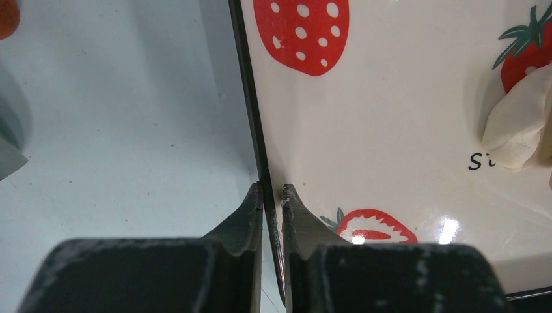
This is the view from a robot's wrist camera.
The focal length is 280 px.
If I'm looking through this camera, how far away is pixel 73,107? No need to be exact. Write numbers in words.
fourteen centimetres

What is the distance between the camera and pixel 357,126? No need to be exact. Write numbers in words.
fifteen centimetres

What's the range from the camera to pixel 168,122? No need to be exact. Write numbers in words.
fourteen centimetres

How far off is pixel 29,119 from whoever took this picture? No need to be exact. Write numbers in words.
fourteen centimetres

